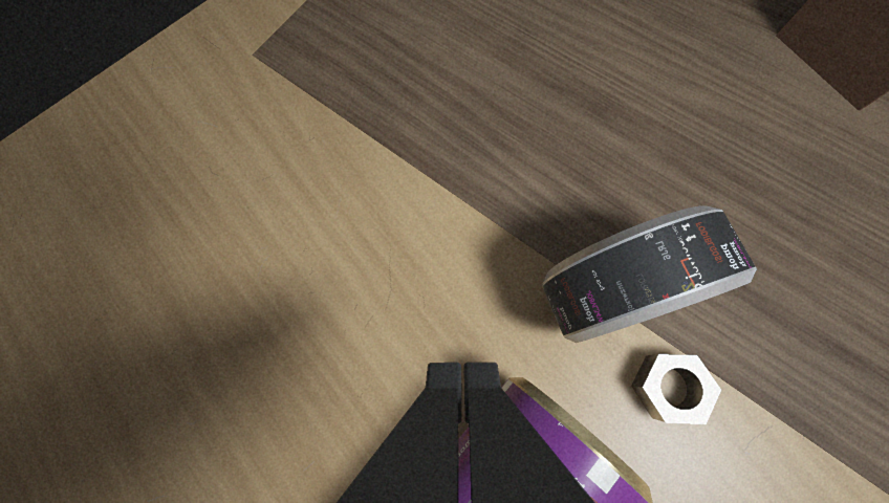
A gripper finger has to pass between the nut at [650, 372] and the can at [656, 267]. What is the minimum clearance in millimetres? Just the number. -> 19
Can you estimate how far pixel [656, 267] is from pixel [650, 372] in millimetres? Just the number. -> 80
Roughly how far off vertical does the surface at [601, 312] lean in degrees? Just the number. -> 42
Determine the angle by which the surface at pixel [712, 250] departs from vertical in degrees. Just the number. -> 74
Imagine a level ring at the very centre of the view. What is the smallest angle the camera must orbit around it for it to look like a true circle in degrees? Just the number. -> 16
